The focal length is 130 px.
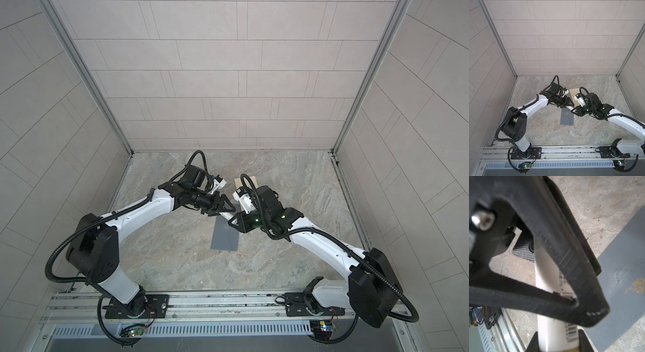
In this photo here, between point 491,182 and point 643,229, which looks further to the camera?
point 643,229

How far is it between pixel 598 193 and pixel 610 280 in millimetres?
179

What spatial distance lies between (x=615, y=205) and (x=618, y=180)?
0.05 metres

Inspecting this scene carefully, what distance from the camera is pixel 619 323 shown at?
0.691 feet

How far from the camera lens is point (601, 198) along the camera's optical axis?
0.28 meters

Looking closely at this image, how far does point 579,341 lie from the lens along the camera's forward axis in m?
0.08

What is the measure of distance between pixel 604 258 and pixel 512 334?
0.939 ft

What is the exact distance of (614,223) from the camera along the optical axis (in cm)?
25.4

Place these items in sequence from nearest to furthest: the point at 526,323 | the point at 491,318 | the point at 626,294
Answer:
the point at 626,294 → the point at 526,323 → the point at 491,318

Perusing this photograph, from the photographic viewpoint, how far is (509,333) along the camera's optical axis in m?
0.35

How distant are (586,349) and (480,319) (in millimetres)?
440

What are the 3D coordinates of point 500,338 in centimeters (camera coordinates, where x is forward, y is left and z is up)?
(36.0, 15.5, -19.1)

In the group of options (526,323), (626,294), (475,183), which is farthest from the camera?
(526,323)

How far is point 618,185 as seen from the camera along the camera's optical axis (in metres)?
0.27

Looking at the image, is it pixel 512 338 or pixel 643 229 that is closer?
pixel 643 229

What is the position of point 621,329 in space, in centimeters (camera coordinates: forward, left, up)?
(20.8, -10.2, -9.6)

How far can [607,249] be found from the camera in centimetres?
24.8

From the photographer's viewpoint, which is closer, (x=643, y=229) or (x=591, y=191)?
(x=643, y=229)

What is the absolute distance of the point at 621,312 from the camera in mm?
212

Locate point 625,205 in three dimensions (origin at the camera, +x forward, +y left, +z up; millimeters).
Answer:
(249, -130, 102)

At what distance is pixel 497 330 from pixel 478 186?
41.5 centimetres

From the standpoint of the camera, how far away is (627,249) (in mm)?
230

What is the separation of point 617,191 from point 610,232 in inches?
3.19
